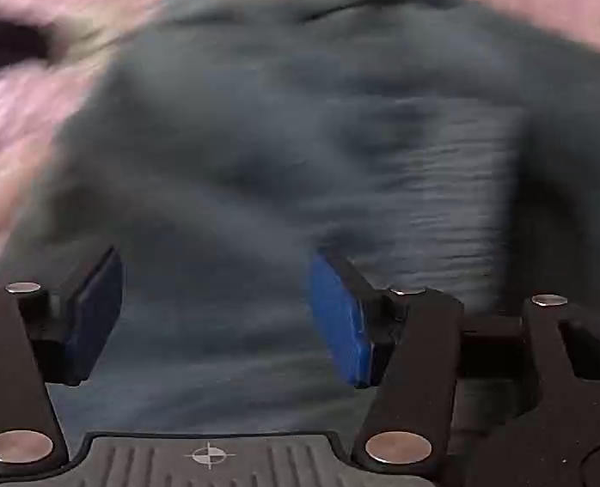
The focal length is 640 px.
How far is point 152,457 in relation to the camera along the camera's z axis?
0.203 ft

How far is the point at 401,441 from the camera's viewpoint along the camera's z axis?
66 millimetres

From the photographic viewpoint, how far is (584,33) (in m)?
0.354

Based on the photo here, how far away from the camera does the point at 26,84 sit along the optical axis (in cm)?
34.7

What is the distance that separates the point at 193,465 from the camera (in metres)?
0.061

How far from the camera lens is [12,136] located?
1.074ft

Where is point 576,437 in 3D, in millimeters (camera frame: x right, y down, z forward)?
(31, 22, 65)

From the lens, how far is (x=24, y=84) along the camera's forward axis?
0.347 meters

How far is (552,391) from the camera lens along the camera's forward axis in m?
0.072

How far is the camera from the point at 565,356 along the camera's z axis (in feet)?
0.259
